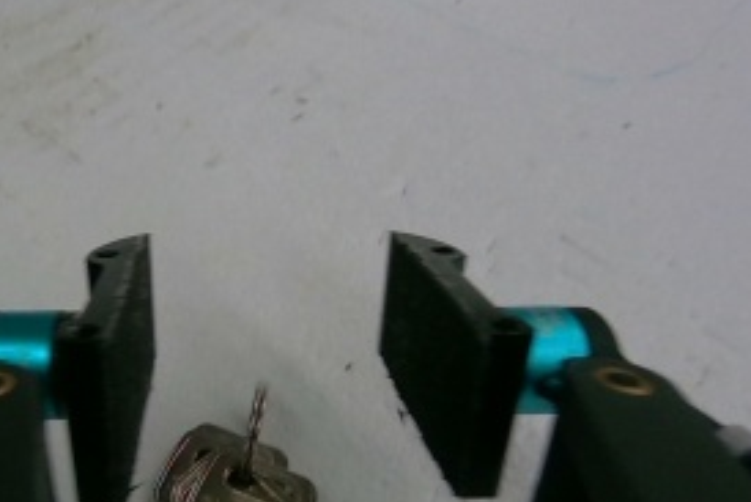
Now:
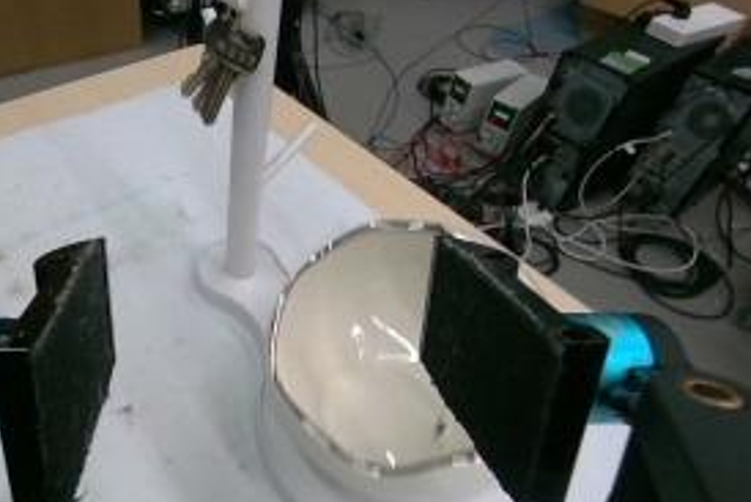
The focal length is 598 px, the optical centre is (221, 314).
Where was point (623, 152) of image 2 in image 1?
out of view
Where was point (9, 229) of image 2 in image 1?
out of view
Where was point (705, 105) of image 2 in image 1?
out of view
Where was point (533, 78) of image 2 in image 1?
out of view
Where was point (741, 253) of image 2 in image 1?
out of view
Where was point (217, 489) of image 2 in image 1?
out of view
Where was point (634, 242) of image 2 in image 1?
out of view
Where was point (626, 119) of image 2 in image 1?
out of view
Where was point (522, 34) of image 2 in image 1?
out of view
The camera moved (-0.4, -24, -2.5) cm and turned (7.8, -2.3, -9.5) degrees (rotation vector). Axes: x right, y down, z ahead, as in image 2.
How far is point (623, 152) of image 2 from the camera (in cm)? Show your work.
In image 1: out of view, so can't triangulate
Depth by eye ≈ 137.4 cm
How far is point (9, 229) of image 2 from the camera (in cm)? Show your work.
In image 1: out of view, so can't triangulate
Depth by eye ≈ 44.3 cm
